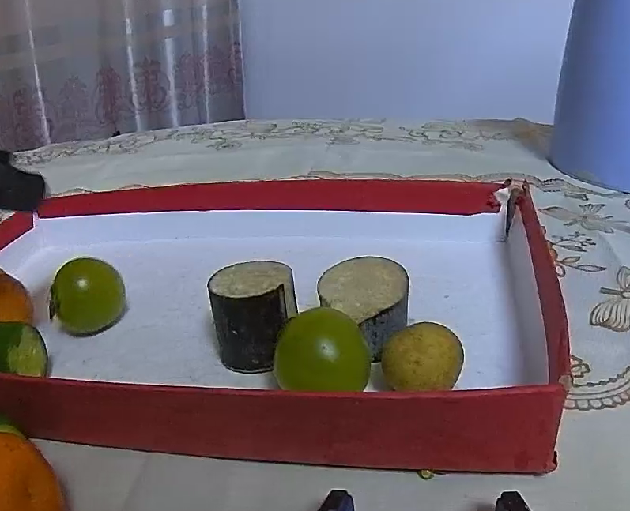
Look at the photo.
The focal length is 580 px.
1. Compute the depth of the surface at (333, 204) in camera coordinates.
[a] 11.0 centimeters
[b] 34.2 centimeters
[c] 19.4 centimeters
b
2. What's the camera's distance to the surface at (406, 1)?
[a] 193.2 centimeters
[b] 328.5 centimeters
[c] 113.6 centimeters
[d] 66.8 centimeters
c
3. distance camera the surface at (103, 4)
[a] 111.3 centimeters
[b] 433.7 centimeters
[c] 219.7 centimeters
a
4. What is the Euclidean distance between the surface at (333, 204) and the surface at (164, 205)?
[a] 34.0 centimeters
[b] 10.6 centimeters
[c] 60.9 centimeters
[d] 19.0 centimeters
b
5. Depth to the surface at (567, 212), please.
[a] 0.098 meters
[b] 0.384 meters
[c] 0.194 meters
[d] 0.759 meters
b
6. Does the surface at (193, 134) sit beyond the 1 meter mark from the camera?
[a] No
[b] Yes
a
